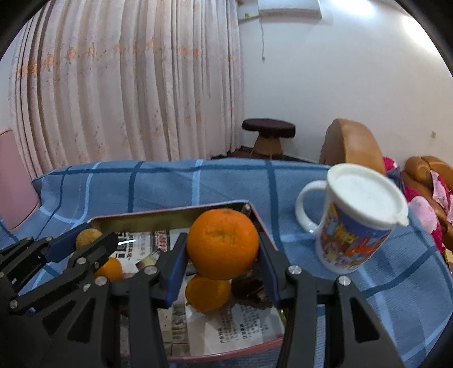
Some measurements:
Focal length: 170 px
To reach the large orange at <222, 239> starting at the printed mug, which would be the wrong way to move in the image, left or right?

right

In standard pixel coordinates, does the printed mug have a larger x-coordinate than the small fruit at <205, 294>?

yes

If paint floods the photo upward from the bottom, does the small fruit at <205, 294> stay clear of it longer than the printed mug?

no

